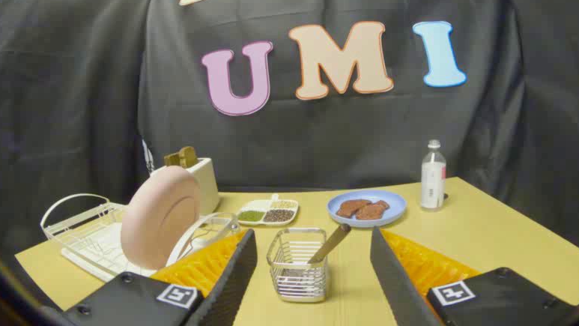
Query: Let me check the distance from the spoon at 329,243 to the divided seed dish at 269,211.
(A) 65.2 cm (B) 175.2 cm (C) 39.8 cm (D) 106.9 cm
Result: (C)
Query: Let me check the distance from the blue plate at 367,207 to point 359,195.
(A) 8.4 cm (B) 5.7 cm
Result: (A)
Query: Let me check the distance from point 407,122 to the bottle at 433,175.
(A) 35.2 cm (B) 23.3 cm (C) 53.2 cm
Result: (A)
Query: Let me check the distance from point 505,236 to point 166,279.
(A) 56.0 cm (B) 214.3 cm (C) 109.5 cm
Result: (A)
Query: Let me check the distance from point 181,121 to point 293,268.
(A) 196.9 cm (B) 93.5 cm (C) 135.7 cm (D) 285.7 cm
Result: (B)
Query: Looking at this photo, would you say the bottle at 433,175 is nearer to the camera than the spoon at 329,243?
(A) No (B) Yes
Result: (A)
